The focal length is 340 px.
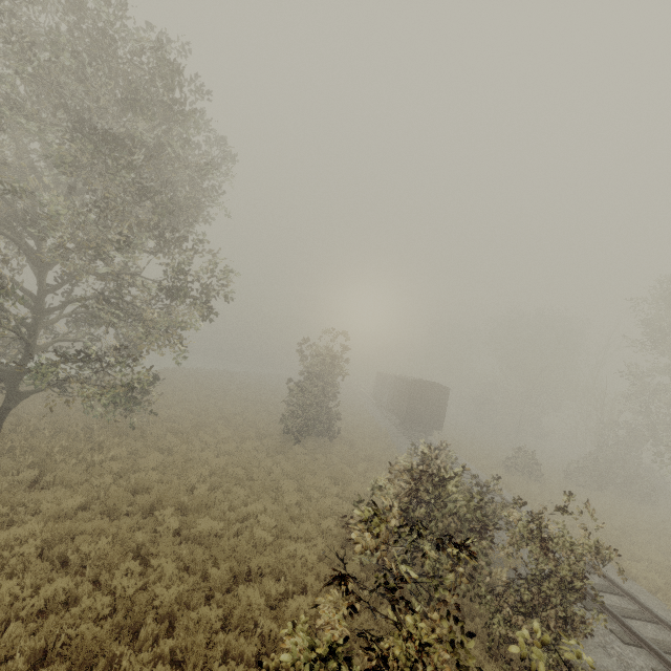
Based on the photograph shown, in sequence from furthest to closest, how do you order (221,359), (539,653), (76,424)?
1. (221,359)
2. (76,424)
3. (539,653)

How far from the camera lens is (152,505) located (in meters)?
10.2

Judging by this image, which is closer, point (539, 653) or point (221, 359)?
point (539, 653)

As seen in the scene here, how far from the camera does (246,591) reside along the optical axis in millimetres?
7539

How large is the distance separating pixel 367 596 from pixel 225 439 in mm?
11261

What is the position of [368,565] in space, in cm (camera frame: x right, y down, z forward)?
(93, 651, 949)

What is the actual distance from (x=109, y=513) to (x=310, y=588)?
6131 millimetres

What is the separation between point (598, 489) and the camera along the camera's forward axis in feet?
81.0

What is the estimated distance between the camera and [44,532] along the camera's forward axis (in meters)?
7.86

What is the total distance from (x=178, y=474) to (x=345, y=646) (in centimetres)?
1244

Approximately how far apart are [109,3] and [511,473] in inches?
1209

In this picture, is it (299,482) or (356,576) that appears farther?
(299,482)

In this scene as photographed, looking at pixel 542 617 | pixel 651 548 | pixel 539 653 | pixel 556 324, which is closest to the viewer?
pixel 539 653

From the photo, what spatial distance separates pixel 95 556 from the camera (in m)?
7.45

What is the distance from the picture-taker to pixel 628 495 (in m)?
25.2

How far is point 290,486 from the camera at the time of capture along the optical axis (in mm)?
13359

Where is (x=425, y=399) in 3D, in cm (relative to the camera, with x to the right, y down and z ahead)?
(752, 541, 2816)

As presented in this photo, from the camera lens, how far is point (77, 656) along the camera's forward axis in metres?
5.31

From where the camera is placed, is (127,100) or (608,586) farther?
(608,586)

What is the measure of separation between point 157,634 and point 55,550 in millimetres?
3321

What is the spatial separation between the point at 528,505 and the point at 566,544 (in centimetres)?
1349
